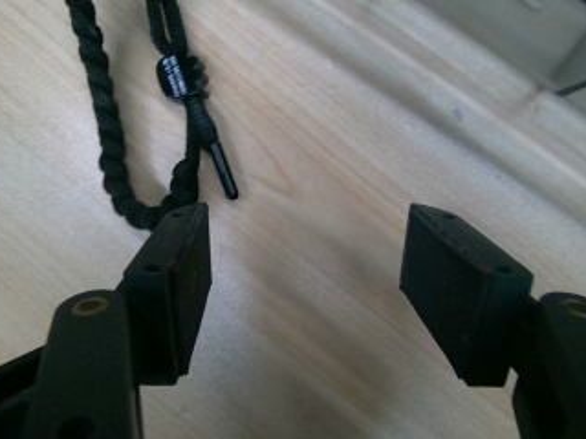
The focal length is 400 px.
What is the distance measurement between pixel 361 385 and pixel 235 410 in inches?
1.67

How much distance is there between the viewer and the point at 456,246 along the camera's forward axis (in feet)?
0.259

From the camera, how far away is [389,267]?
4.89 inches

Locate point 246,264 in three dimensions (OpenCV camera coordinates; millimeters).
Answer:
(-15, 14, 127)

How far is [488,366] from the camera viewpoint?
75 millimetres

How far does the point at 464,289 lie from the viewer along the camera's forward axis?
0.075 meters

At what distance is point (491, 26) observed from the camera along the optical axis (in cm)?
11.8

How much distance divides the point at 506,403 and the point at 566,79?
9.8 centimetres

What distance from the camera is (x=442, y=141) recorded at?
4.75 inches

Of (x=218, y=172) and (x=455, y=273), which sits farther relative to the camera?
(x=218, y=172)

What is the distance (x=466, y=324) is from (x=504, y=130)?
7.0 centimetres

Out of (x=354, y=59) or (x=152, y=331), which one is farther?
(x=354, y=59)

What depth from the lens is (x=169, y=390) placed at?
13.2cm

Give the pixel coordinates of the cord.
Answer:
[107,119]

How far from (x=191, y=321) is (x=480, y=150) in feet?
0.313

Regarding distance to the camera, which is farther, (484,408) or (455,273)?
(484,408)

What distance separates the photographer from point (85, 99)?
4.97 inches

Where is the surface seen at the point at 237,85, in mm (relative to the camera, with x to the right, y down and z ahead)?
(-18, -42, 123)
